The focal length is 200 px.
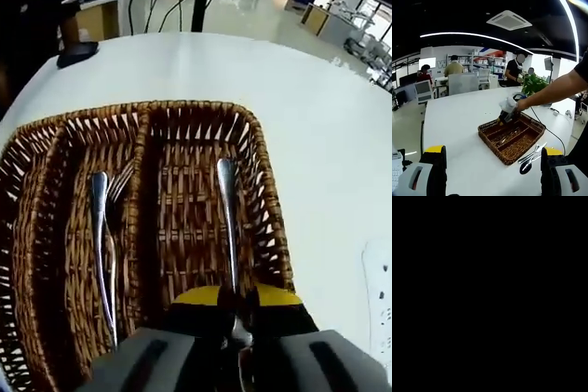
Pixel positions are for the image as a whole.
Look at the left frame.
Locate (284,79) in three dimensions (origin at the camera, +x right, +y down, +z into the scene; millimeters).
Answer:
(132, -190, 251)

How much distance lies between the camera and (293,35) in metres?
2.44

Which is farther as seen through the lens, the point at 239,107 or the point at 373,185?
the point at 373,185

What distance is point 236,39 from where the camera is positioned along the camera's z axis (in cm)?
30.9

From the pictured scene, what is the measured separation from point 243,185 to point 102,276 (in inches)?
5.32

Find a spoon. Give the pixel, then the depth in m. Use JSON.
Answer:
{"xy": [228, 224], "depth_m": 0.144}

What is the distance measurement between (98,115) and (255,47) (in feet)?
1.10

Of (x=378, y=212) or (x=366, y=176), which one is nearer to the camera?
(x=378, y=212)

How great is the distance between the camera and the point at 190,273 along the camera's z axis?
13.5 centimetres

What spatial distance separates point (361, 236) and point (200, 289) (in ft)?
0.60

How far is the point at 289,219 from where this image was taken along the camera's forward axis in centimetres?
16.1

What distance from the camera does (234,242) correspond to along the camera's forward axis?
0.458ft

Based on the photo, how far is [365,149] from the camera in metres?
0.20

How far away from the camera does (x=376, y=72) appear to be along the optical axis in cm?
236.2

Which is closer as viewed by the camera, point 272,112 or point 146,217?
point 146,217

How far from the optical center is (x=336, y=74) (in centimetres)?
29.6

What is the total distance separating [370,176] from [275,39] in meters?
3.30

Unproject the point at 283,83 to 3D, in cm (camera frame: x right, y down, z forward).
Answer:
(12.7, -17.8, 24.6)
